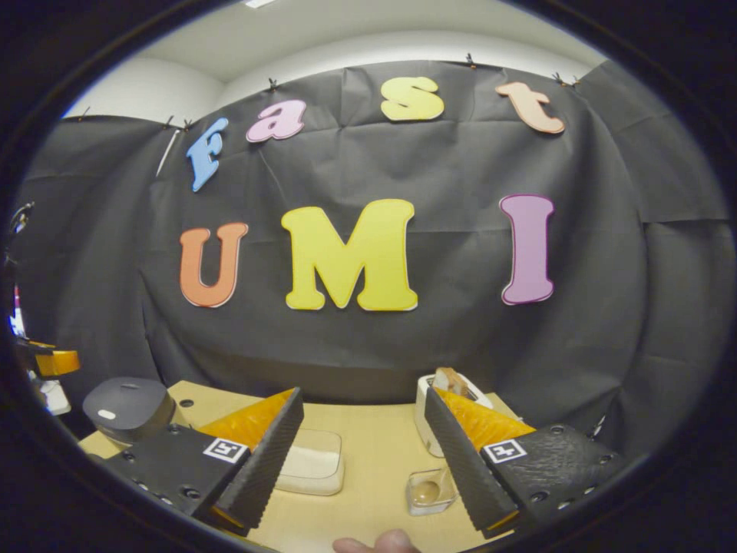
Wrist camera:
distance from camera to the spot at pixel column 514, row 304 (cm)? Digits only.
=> 53.1
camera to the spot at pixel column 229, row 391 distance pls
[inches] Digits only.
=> 28.9
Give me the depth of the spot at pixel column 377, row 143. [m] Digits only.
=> 0.630
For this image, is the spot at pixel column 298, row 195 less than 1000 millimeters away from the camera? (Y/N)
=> Y
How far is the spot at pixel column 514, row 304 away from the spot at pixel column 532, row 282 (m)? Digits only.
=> 0.076
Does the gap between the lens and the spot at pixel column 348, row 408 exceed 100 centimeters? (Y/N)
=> N
